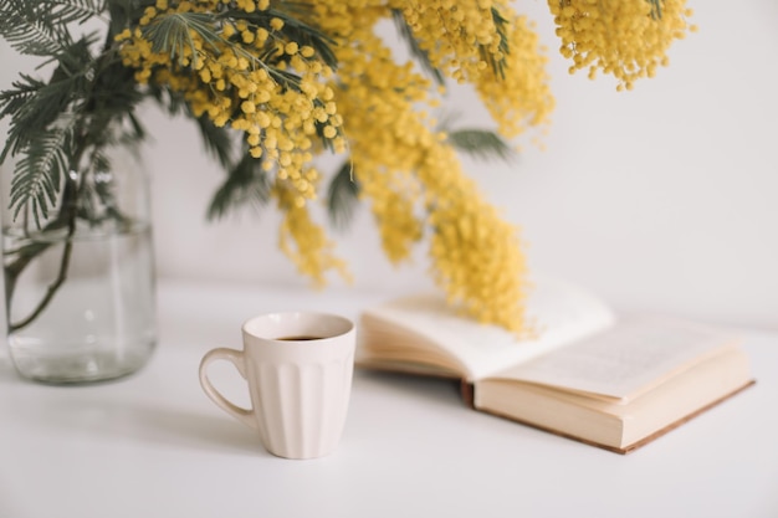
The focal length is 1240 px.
> how about the open book seen at x=562, y=362, is it farther than 40 cm from the camera
yes
> Estimate, in the real 3D scene, the distance from the open book seen at x=562, y=362 to the mug handle seen at x=215, y=393.
about 23.6 cm
> Compare the depth of the mug handle seen at x=215, y=393 and the spot at pixel x=395, y=278; which is closer to the camera?
the mug handle seen at x=215, y=393
> Looking from the camera, how much further away is the spot at pixel x=590, y=131 than the white ceramic mug seen at x=292, y=380?
about 30.8 cm
> Camera-to-spot at pixel x=716, y=172 range?
about 101.3 cm
> At what distance from the camera does the spot at pixel x=122, y=194 appear?
about 90.1 cm
